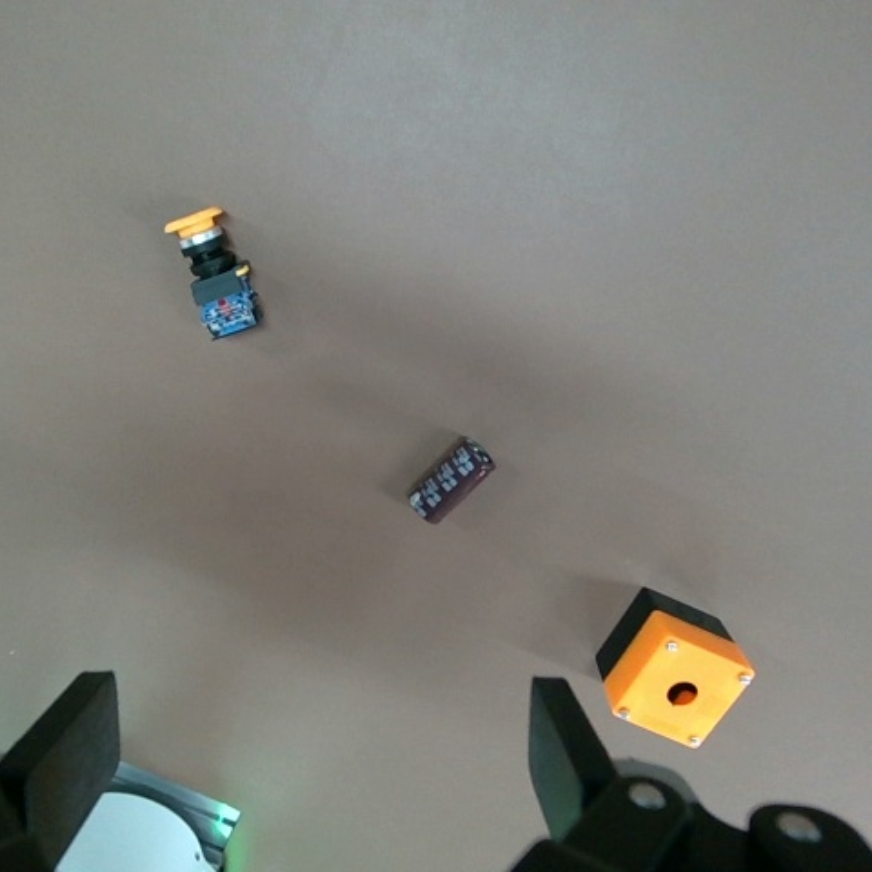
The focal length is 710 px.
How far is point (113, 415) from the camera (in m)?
0.524
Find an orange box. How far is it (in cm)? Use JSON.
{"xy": [673, 671], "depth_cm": 49.3}
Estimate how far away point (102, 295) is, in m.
0.493
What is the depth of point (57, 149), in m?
0.460
